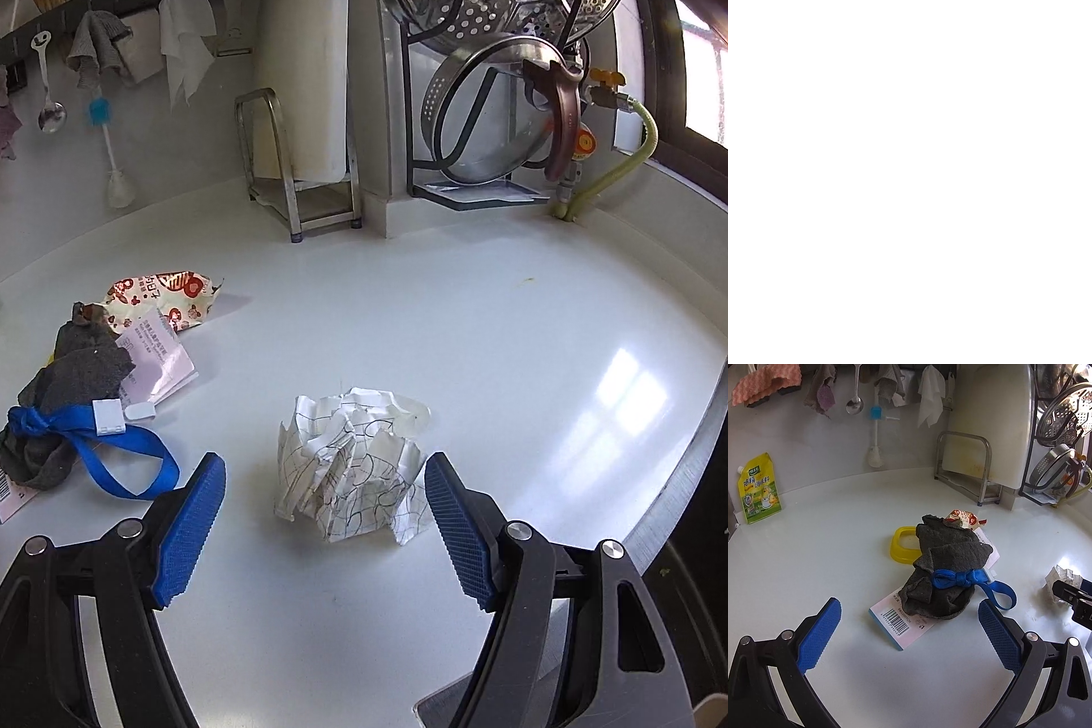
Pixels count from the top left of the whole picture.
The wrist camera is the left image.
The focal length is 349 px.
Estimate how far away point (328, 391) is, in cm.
19.8
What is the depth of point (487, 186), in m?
0.31
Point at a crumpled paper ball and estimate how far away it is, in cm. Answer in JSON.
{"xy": [352, 468], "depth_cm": 11.8}
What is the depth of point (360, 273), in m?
0.29
